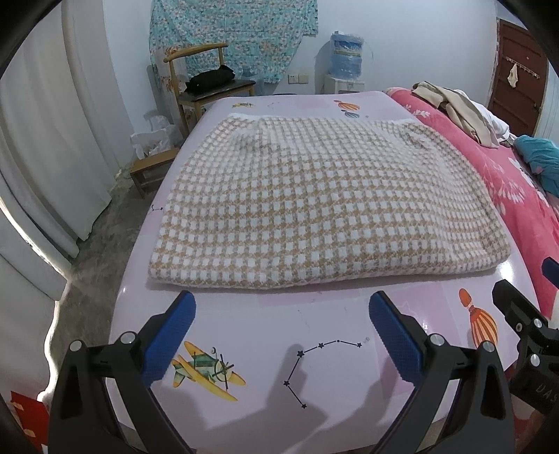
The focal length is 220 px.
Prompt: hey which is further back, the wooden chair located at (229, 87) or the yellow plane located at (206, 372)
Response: The wooden chair.

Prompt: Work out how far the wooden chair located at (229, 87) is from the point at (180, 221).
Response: 1127 millimetres.

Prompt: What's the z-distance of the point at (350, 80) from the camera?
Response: 1266 millimetres.

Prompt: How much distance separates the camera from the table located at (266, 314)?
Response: 176 millimetres.

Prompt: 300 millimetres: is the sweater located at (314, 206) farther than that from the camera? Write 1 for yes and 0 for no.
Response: 0

